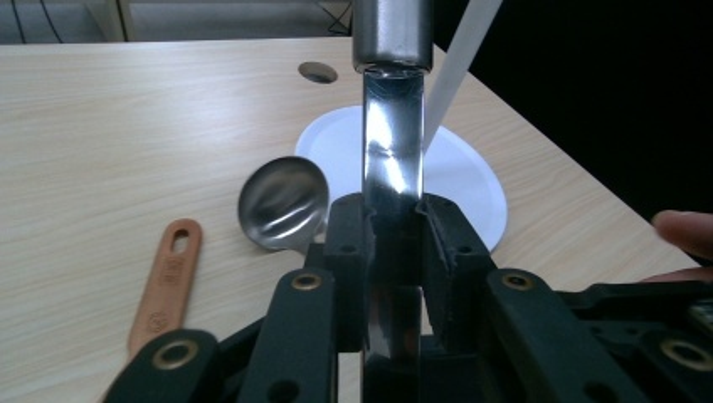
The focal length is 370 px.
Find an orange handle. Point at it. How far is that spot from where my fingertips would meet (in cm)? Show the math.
Where the fingertips would meet: pixel (389, 222), depth ~ 11.2 cm
Orange handle: pixel (163, 299), depth ~ 21.5 cm
Ahead = object depth - fingertip depth = 21.5 - 11.2 = 10.3 cm
Right of the fingertips ~ -12.4 cm
Down from the fingertips ~ 5.2 cm
Distance = sqrt(ahead**2 + right**2 + down**2) = sqrt(10.3**2 + (-12.4)**2 + 5.2**2) = 16.9 cm
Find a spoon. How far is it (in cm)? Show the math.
Pixel: (283, 202)
Opposite edges: (276, 248), (289, 157)
Size in the image = sqrt((289 - 276)**2 + (248 - 157)**2) = 92 px
Physical size ~ 6.7 cm
Distance from the camera = focal length * physical size / size in the image = 370 * 6.7 / 92 = 26.9 cm
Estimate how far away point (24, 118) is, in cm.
28.6
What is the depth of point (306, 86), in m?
0.41
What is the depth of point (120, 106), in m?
0.32
